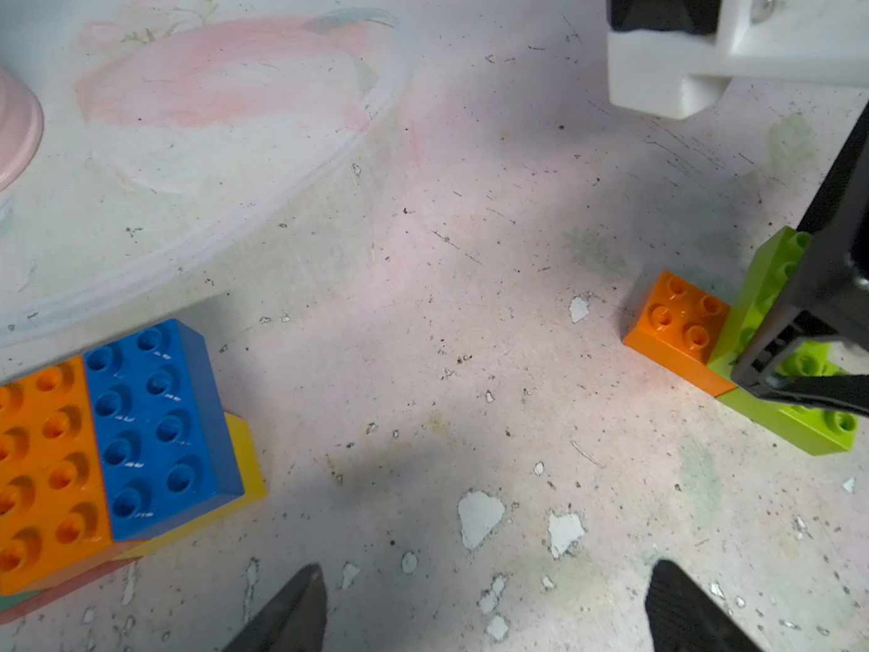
Q: The lime-green studded plastic brick at column 815, row 430 or the orange brick at column 682, row 317 — which is the hand nearer to?
A: orange brick
